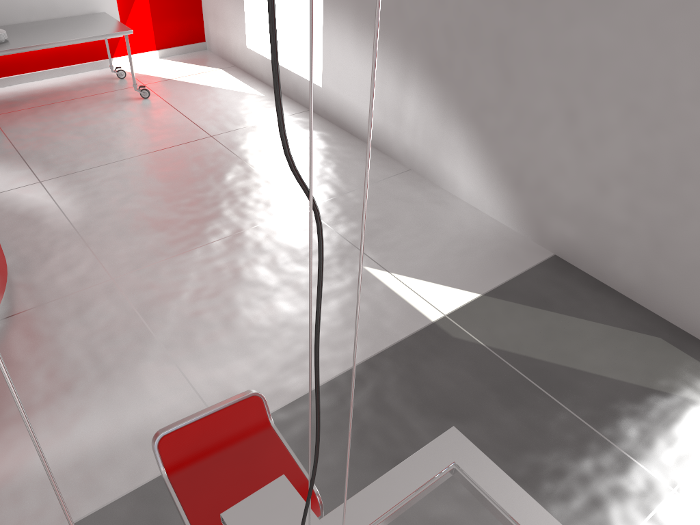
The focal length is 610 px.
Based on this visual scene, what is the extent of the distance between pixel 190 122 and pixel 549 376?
13.4ft

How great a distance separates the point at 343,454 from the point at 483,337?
3.84 ft

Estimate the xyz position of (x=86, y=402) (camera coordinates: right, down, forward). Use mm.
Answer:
(-1341, 715, 3084)

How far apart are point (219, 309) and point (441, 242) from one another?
166cm

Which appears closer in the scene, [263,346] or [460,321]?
[263,346]

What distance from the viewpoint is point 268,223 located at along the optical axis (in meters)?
4.46

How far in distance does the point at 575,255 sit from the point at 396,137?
1.86 m

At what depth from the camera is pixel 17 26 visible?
5714mm

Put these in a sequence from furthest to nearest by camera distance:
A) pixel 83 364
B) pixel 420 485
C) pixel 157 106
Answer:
pixel 157 106 → pixel 83 364 → pixel 420 485

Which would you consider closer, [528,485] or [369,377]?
[528,485]

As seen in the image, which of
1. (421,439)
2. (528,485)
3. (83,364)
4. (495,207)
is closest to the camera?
(528,485)

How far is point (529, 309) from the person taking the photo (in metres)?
3.81

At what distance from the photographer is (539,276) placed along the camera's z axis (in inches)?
161

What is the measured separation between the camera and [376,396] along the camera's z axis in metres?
3.20

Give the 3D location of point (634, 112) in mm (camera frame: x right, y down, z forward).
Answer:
(1634, -861, 3479)

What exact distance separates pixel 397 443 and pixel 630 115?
229cm

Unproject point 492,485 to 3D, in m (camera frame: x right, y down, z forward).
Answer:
(0.39, 0.62, 1.67)

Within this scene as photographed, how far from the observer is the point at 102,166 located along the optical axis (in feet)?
16.5

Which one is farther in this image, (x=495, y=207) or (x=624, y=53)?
(x=495, y=207)

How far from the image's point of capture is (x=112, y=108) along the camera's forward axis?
19.6ft

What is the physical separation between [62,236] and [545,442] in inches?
133

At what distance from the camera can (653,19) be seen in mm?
3223

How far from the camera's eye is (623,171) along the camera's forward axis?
366cm
